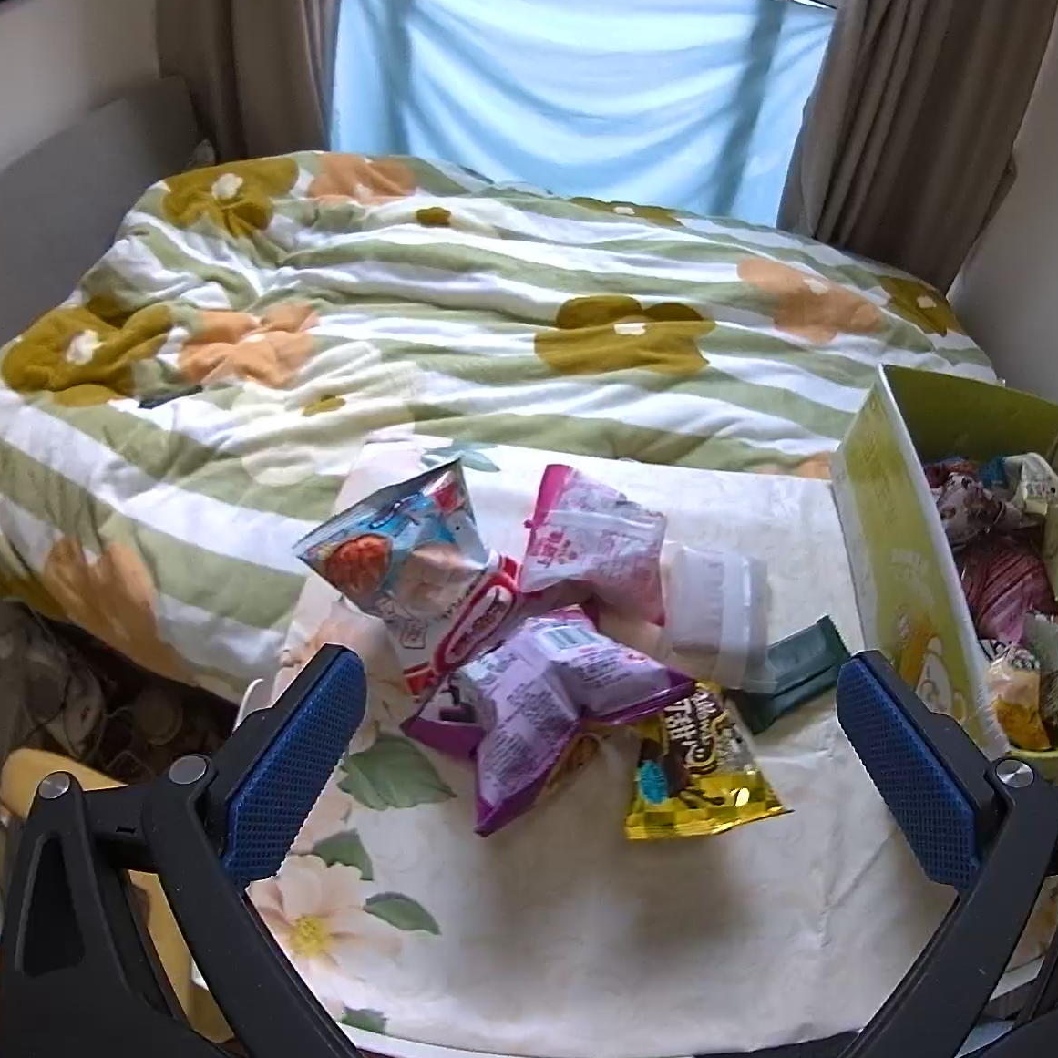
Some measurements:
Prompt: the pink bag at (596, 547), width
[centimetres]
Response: ~9 centimetres.

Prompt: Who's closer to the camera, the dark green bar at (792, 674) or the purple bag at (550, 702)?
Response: The purple bag.

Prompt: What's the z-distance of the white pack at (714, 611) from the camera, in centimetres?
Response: ~34 centimetres.

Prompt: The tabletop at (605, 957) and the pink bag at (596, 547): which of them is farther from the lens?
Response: The pink bag.

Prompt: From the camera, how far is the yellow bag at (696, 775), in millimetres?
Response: ~259 millimetres.

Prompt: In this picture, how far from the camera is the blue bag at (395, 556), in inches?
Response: ~11 inches.

